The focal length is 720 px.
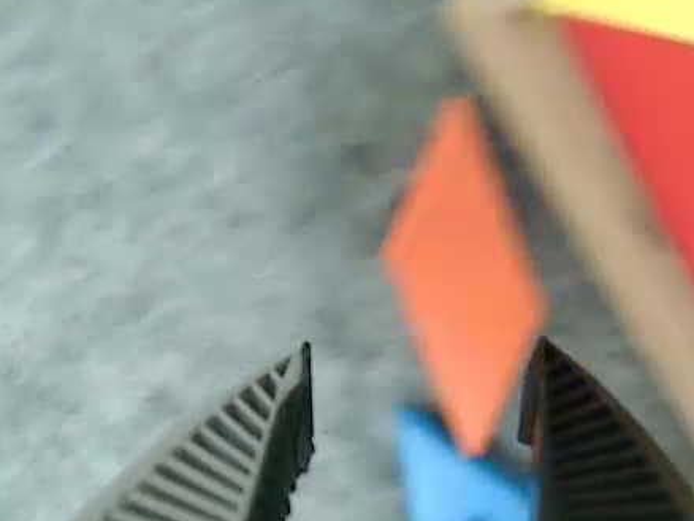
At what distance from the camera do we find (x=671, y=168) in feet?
0.437

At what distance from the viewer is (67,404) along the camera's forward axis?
0.176 meters

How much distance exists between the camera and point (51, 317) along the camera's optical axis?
17.4 centimetres

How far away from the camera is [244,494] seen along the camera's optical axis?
90mm

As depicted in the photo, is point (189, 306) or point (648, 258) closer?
point (648, 258)

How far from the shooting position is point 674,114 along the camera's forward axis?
0.131 metres

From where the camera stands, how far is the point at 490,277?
129 mm

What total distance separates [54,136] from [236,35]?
4.9cm

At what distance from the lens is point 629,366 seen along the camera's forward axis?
156 mm

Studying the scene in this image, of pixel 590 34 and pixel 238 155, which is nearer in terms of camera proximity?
pixel 590 34

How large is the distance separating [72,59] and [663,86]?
126 millimetres

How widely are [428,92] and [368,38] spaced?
17mm

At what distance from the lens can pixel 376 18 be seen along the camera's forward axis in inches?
6.01

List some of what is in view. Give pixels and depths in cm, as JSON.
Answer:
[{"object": "square wooden tray", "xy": [598, 181], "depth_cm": 14.1}, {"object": "table", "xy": [122, 117], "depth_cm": 16.6}]

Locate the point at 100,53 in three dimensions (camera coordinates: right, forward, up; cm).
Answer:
(-5.5, 16.5, 4.7)

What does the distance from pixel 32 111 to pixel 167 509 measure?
0.115 m

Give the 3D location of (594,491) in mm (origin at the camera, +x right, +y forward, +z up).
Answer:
(31, 88, -29)
